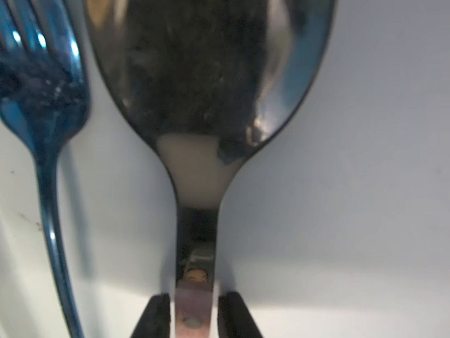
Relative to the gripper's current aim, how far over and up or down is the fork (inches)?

1.6 in to the left, 3.1 in up

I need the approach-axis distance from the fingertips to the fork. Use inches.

0.2 in

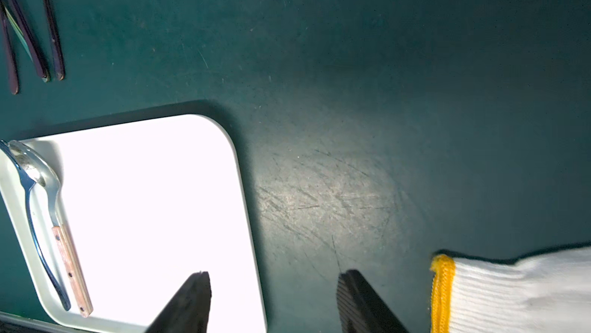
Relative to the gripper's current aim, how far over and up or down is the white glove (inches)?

6.8 in to the right, 3.2 in down

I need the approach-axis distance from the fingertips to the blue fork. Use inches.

7.2 in

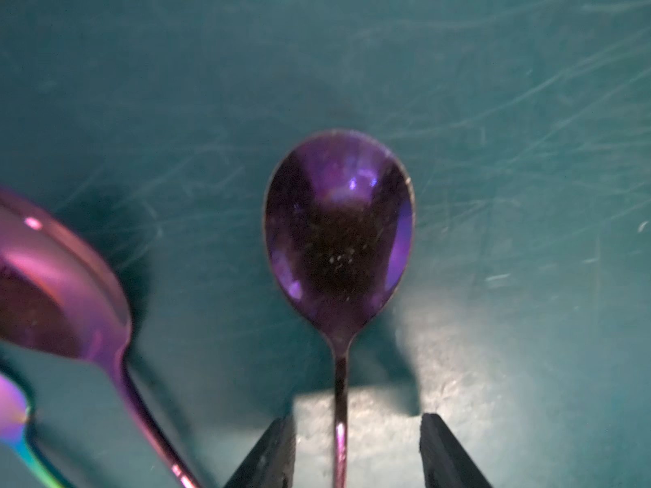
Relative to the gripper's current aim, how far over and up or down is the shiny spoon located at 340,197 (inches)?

0.2 in to the left, 2.6 in up

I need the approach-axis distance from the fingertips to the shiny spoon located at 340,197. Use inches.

0.5 in

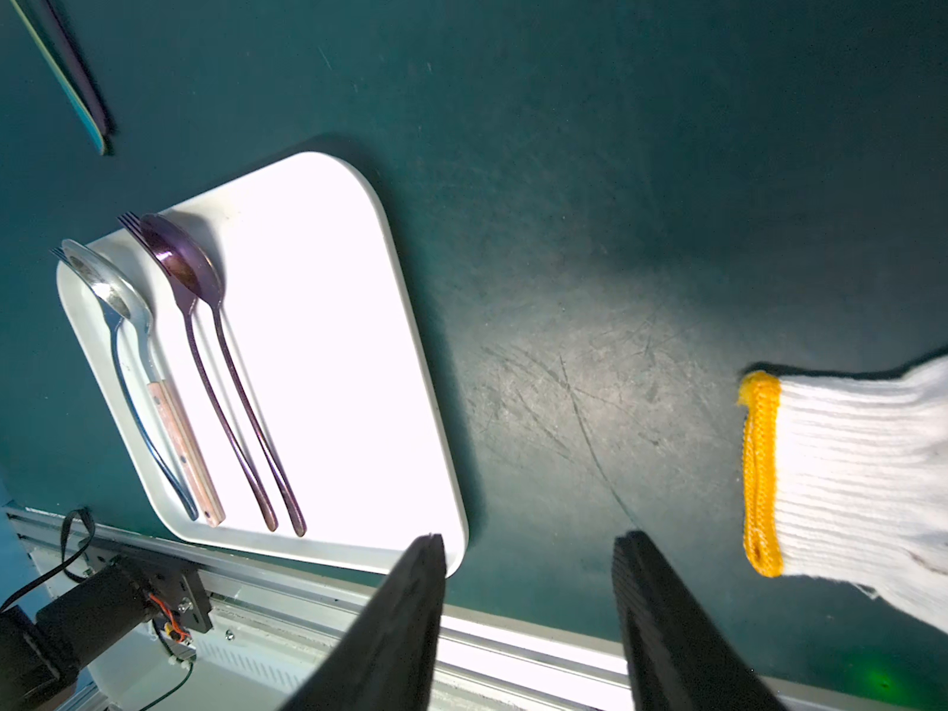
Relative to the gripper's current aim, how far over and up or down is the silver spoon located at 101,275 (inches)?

11.1 in to the left, 0.4 in up

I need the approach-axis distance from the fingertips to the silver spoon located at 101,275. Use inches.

7.5 in

